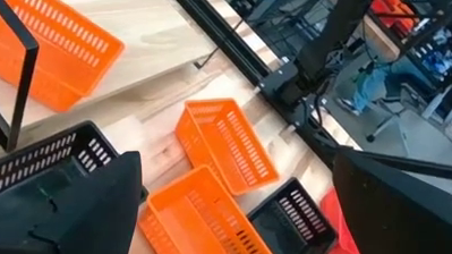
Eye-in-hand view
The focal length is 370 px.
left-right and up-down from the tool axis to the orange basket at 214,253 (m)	right 0.003, then down 0.291
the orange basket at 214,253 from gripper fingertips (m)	0.408
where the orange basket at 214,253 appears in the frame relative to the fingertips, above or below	below
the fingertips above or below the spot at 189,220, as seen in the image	above
